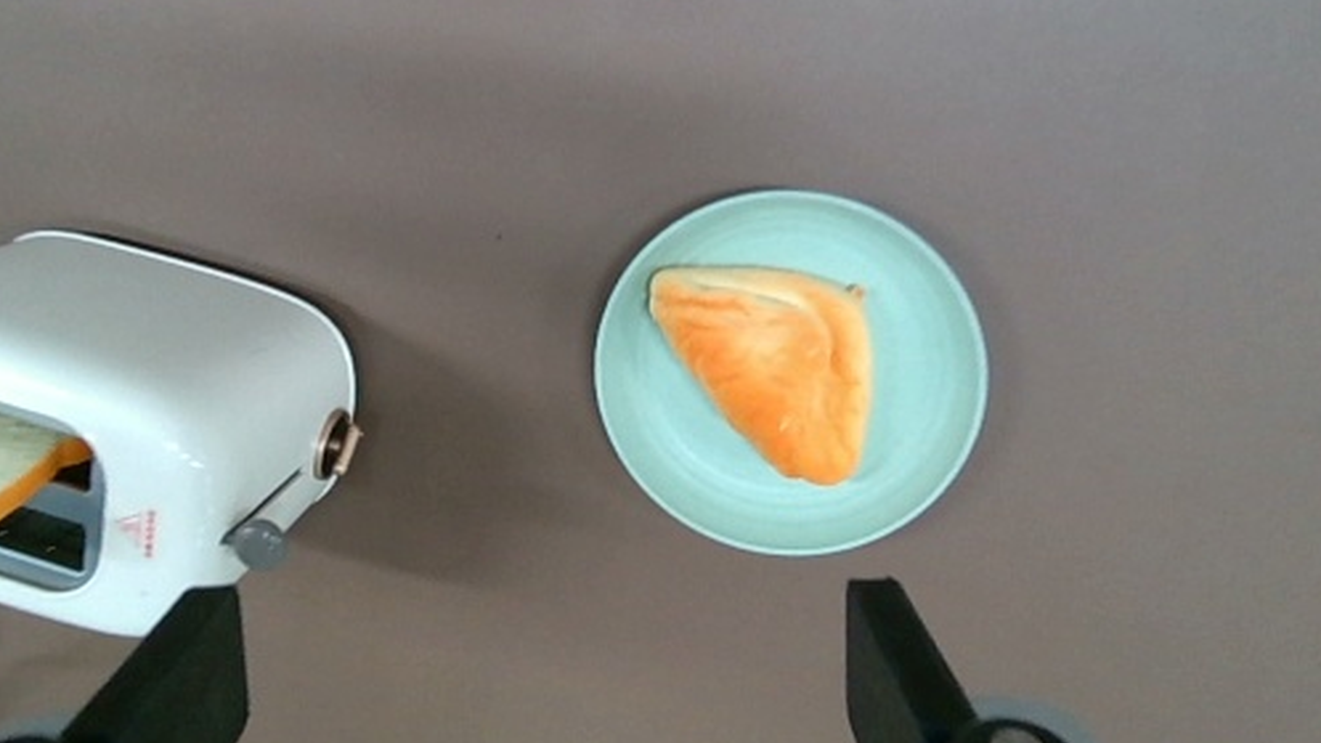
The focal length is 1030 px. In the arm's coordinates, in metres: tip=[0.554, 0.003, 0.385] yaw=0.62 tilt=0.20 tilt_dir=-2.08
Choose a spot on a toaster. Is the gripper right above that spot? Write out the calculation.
Toaster: pixel (104, 380)
Going straight down, the gripper lands at: (737, 168)
Error right in the picture: about -0.265 m
Error up in the picture: about -0.073 m
Picture right, in the arm's axes = (cos(yaw), sin(yaw)) = (cos(0.62), sin(0.62)) = (0.814, 0.581)
Picture up, in the arm's axes = (-sin(yaw), cos(yaw)) = (-0.581, 0.814)
Move = error right * picture right + error up * picture up = -0.265 * (0.814, 0.581) + (-0.073) * (-0.581, 0.814) = (-0.173, -0.213) m
Goal = tip + move = (0.554, 0.003) + (-0.173, -0.213) = (0.381, -0.210) m
Length of the move = sqrt((-0.173)^2 + (-0.213)^2) = 0.274 m
Lined up (within 0.02 m)? 0.274 >= 0.02, so no
